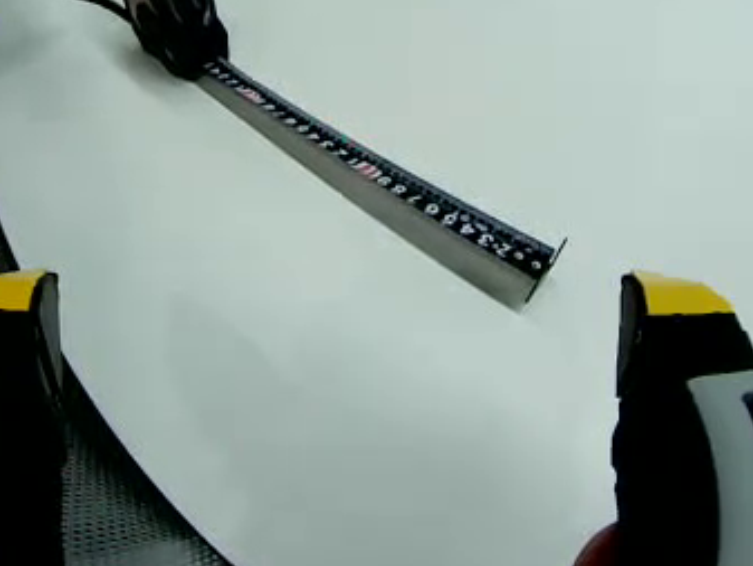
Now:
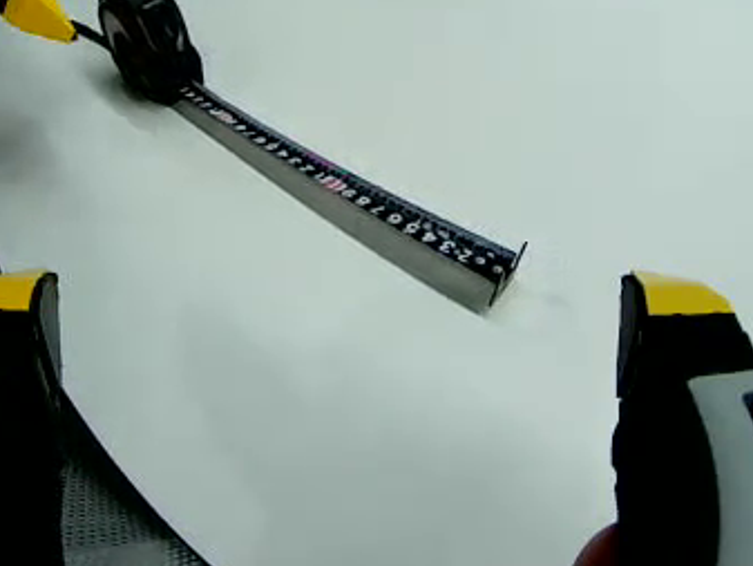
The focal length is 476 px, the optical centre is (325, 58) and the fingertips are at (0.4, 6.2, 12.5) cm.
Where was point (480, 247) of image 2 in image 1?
[519, 242]
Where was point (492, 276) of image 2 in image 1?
[532, 271]
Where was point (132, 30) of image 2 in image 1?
[158, 1]
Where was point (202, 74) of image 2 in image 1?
[227, 50]
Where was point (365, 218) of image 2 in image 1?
[401, 207]
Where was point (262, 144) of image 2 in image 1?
[292, 125]
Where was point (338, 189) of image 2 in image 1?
[373, 175]
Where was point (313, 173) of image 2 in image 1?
[347, 158]
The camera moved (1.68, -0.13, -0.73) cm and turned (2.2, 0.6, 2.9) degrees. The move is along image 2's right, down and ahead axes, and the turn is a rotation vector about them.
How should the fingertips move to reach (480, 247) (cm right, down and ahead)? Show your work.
In image 1: (519, 242)
Lens distortion: too large to triangulate
Depth by eye ~ 18.8 cm
Right of the camera ~ 6.8 cm
Down from the camera ~ 8.2 cm
From the fingertips = (right, down, depth) - fingertips = (6.8, 8.2, 18.8) - (0.4, 6.2, 12.5) = (6.4, 2.0, 6.3) cm
If I closed now, would that point be between the fingertips? no
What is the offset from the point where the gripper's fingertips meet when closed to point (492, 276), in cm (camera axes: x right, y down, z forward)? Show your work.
In image 1: (532, 271)
Lens distortion: too large to triangulate
Depth by eye ~ 17.5 cm
Right of the camera ~ 7.0 cm
Down from the camera ~ 9.1 cm
From the fingertips = (right, down, depth) - fingertips = (7.0, 9.1, 17.5) - (0.4, 6.2, 12.5) = (6.6, 2.9, 5.0) cm
If I closed now, would that point be between the fingertips? no
